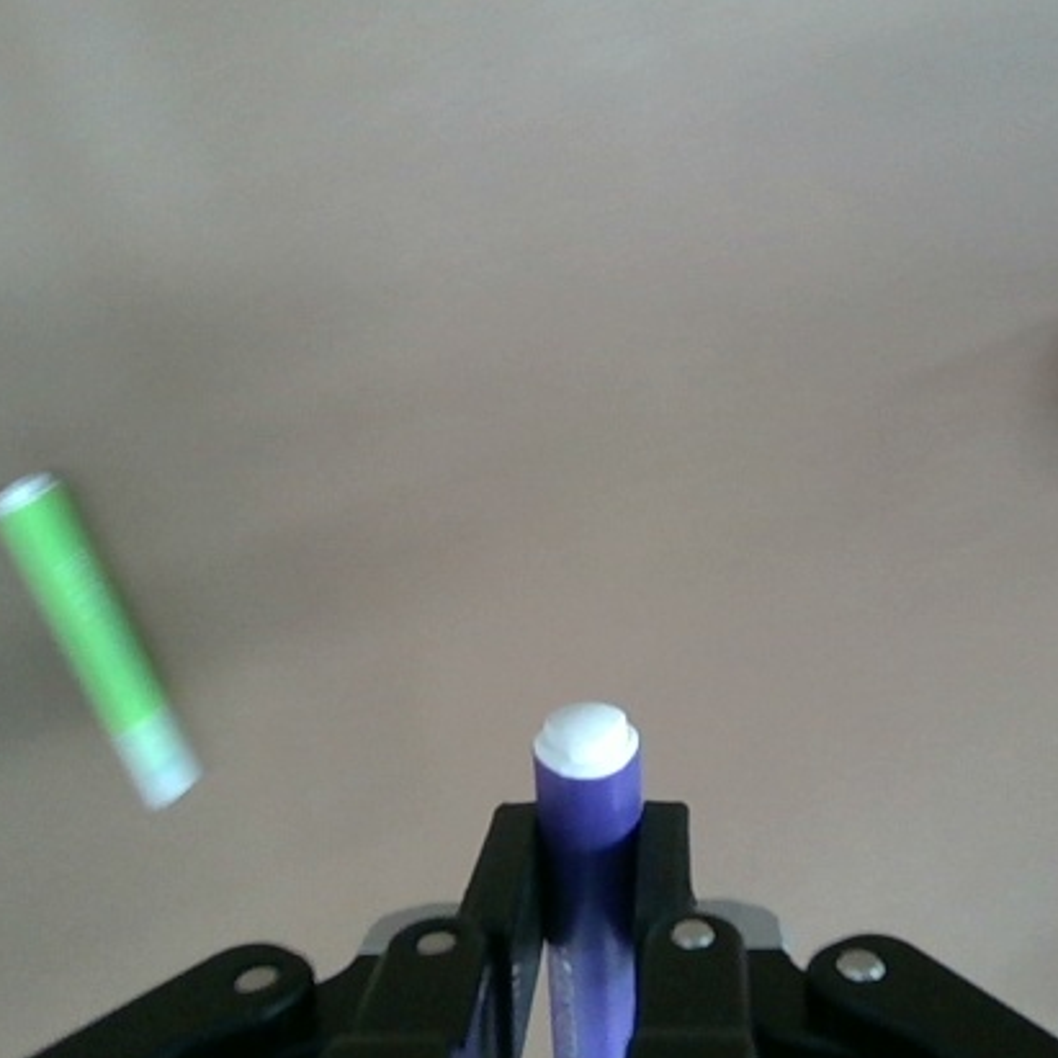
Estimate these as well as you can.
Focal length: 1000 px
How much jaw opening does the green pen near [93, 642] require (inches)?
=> 1.0
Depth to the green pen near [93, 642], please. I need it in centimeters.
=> 36.1
